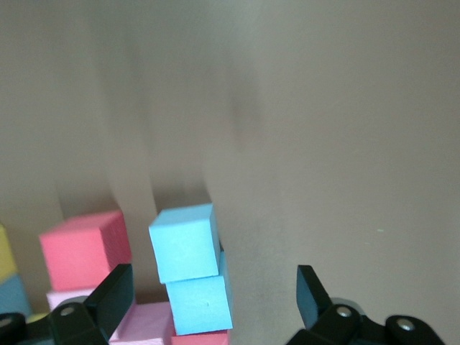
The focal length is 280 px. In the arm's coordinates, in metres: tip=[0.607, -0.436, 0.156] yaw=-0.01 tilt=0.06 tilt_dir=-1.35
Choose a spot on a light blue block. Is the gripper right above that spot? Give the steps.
Light blue block: pixel (13, 297)
Where the gripper would land: (221, 207)
Error right in the image ≈ -0.252 m
Error up in the image ≈ -0.104 m
Image right, in the arm's axes = (cos(yaw), sin(yaw)) = (cos(-0.01), sin(-0.01)) = (1.000, -0.010)
Image up, in the arm's axes = (-sin(yaw), cos(yaw)) = (0.010, 1.000)
Move = error right × image right + error up × image up = -0.252 × (1.000, -0.010) + (-0.104) × (0.010, 1.000) = (-0.253, -0.101) m
New position = tip + move = (0.607, -0.436) + (-0.253, -0.101) = (0.354, -0.537) m
Distance to move = √((-0.253)² + (-0.101)²) = 0.272 m
Lined up (within 0.02 m)? 0.272 ≥ 0.02, so no
